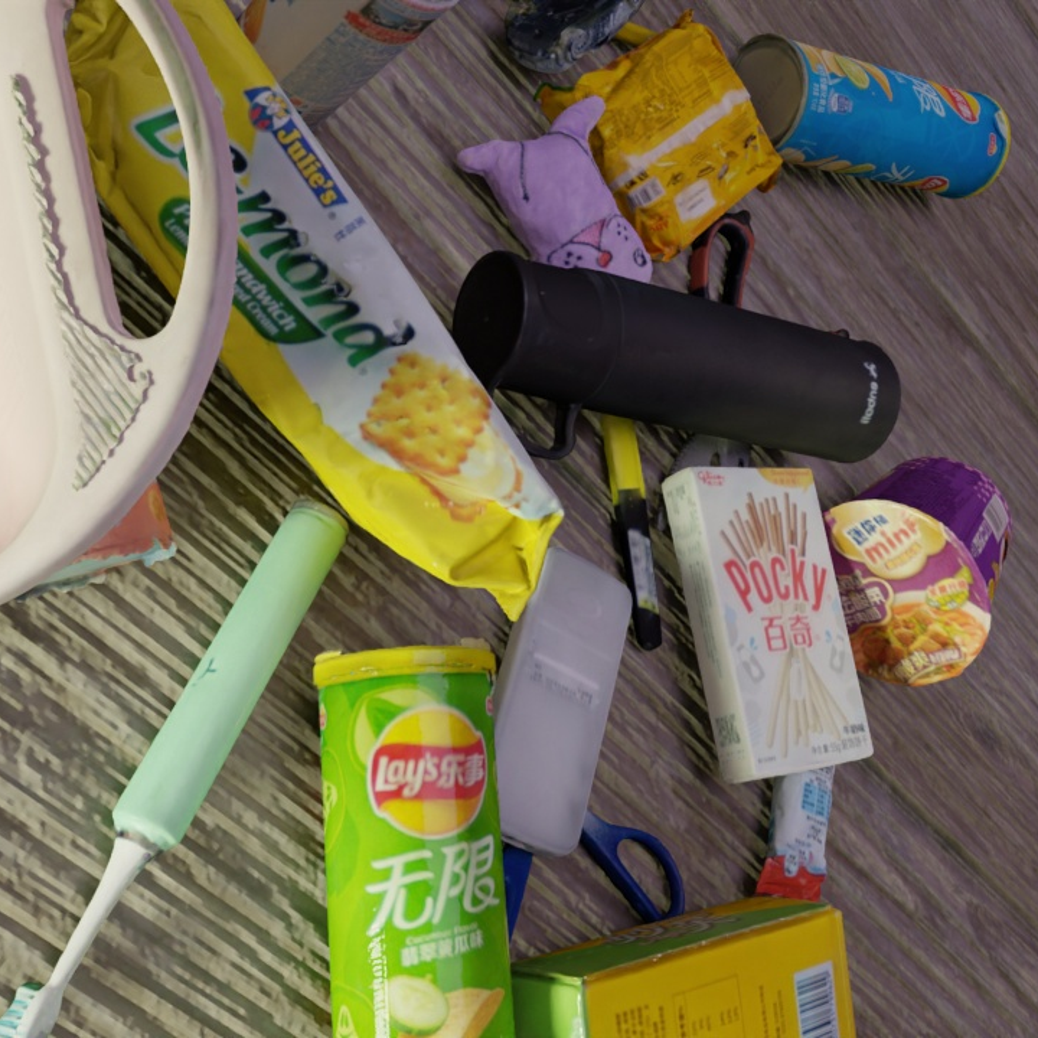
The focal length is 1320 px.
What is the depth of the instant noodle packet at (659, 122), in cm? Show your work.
Opposite edges: (544, 87), (672, 259)
Actual size across the view: about 11.6 cm
Size in the image = sqrt((672 - 544)^2 + (259 - 87)^2) = 214 px
Distance from the camera = focal length * actual size / size in the image = 1320 * 11.6 / 214 = 71.6 cm
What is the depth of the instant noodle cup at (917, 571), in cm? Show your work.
Opposite edges: (917, 458), (917, 685)
Actual size across the view: about 12.7 cm
Size in the image = 685 - 458 = 227 px
Distance from the camera = focal length * actual size / size in the image = 1320 * 12.7 / 227 = 73.9 cm
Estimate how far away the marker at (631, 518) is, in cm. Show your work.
Opposite edges: (619, 416), (647, 651)
Actual size across the view: about 11.8 cm
Size in the image = sqrt((647 - 619)^2 + (651 - 416)^2) = 237 px
Distance from the camera = focal length * actual size / size in the image = 1320 * 11.8 / 237 = 65.7 cm
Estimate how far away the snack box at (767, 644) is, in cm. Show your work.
Opposite edges: (735, 467), (799, 772)
Actual size across the view: about 15.9 cm
Size in the image = sqrt((799 - 735)^2 + (772 - 467)^2) = 312 px
Distance from the camera = focal length * actual size / size in the image = 1320 * 15.9 / 312 = 67.3 cm
